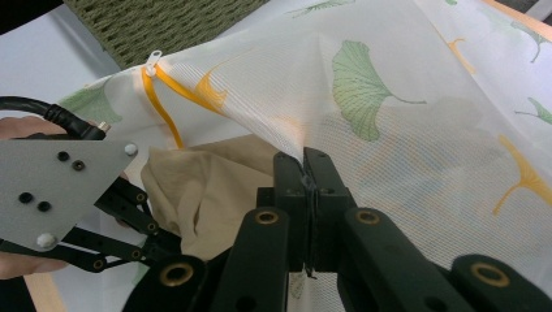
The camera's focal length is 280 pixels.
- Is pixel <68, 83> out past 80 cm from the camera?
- no
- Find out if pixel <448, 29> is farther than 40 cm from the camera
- no
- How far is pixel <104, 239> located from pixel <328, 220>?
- about 16.2 cm
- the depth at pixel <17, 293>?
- about 24.1 cm
